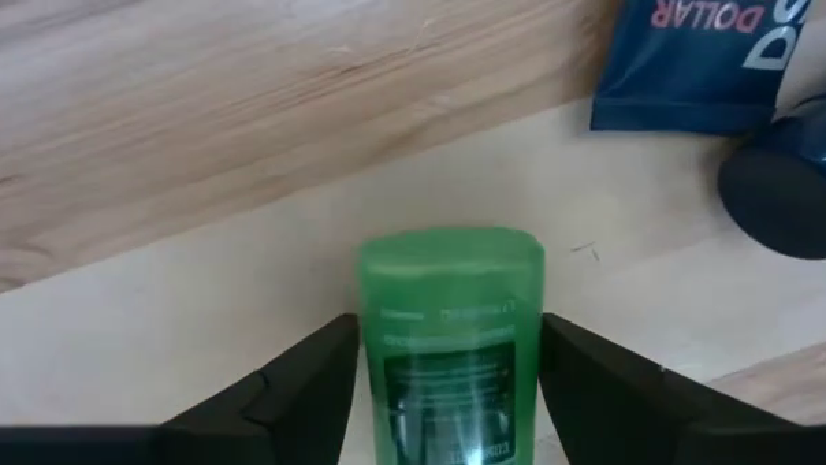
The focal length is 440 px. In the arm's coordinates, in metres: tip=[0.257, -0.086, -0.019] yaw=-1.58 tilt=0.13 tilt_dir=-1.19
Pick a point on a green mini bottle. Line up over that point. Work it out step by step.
Green mini bottle: pixel (450, 369)
Spot straight below the gripper: (449, 328)
Gap right in the image ≈ -0.005 m
Gap up in the image ≈ 0.004 m
Image right, in the arm's axes = (cos(yaw), sin(yaw)) = (cos(-1.58), sin(-1.58)) = (-0.009, -1.000)
Image up, in the arm's axes = (-sin(yaw), cos(yaw)) = (1.000, -0.009)
Move = gap right × image right + gap up × image up = -0.005 × (-0.009, -1.000) + 0.004 × (1.000, -0.009) = (0.004, 0.005) m
Goal = tip + move = (0.257, -0.086) + (0.004, 0.005) = (0.261, -0.081) m
Length of the move = √(0.004² + 0.005²) = 0.006 m
Lined up already (within 0.02 m)? 0.006 < 0.02, so yes
